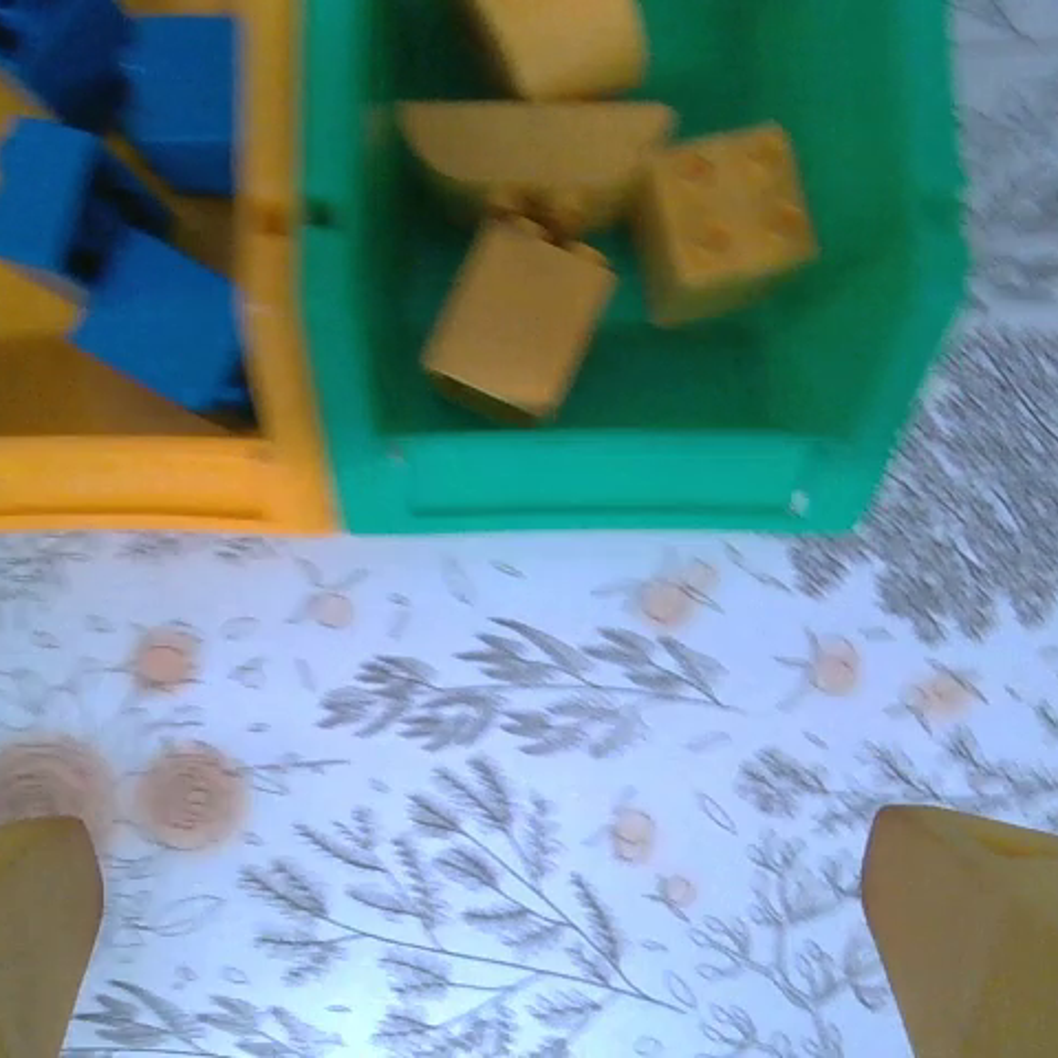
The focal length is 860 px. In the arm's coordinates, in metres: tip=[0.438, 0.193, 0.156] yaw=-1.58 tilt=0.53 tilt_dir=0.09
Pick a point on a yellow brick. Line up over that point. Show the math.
Yellow brick: at (721, 214)
Going straight down, the gripper lands at: (506, 709)
Error right in the picture ≈ 0.052 m
Error up in the picture ≈ 0.113 m
Picture right, in the arm's axes = (cos(yaw), sin(yaw)) = (cos(-1.58), sin(-1.58)) = (-0.009, -1.000)
Picture up, in the arm's axes = (-sin(yaw), cos(yaw)) = (1.000, -0.009)
Move = error right × picture right + error up × picture up = 0.052 × (-0.009, -1.000) + 0.113 × (1.000, -0.009) = (0.113, -0.053) m
Goal = tip + move = (0.438, 0.193) + (0.113, -0.053) = (0.551, 0.140) m
Length of the move = √(0.113² + (-0.053)²) = 0.125 m
Lined up already (within 0.02 m)? 0.125 ≥ 0.02, so no
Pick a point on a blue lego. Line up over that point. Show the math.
Blue lego: at (65, 199)
Going straight down, the gripper lands at: (506, 709)
Error right in the picture ≈ -0.094 m
Error up in the picture ≈ 0.118 m
Picture right, in the arm's axes = (cos(yaw), sin(yaw)) = (cos(-1.58), sin(-1.58)) = (-0.009, -1.000)
Picture up, in the arm's axes = (-sin(yaw), cos(yaw)) = (1.000, -0.009)
Move = error right × picture right + error up × picture up = -0.094 × (-0.009, -1.000) + 0.118 × (1.000, -0.009) = (0.119, 0.093) m
Goal = tip + move = (0.438, 0.193) + (0.119, 0.093) = (0.557, 0.286) m
Length of the move = √(0.119² + 0.093²) = 0.151 m
Lined up already (within 0.02 m)? 0.151 ≥ 0.02, so no
